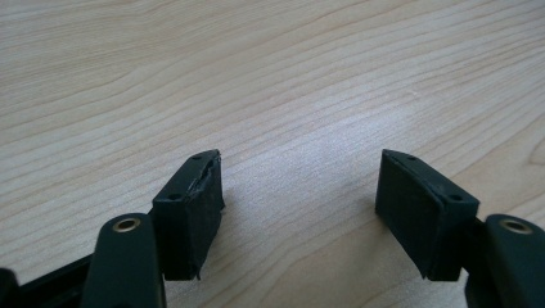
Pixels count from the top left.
Operator: The spot at pixel (525, 27) is how far from the camera? Answer in centimetres. Answer in a sentence.
Robot: The estimated depth of the spot at pixel (525, 27) from the camera is 16.1cm.
Operator: Given 20cm, is the spot at pixel (44, 114) nearer the camera than that? Return a boolean.
Robot: True
Operator: Estimate how far from the lens the spot at pixel (106, 200) is. Answer in centimetres. Answer in a sentence.
Robot: The image puts the spot at pixel (106, 200) at a depth of 10.9cm.
Operator: How much farther away does the spot at pixel (499, 59) sit than the spot at pixel (64, 193)? Answer in centimetres. Answer in a sentence.
Robot: The extra depth of the spot at pixel (499, 59) over the spot at pixel (64, 193) is 3.7cm.
Operator: Need depth of the spot at pixel (151, 55) from the camera. Answer in centimetres. Answer in a sentence.
Robot: The image puts the spot at pixel (151, 55) at a depth of 15.1cm.
Operator: distance between the spot at pixel (106, 200) and the spot at pixel (441, 72)? Answer in centimetres. Answer in a sentence.
Robot: Going straight from the spot at pixel (106, 200) to the spot at pixel (441, 72) covers 16.8cm.
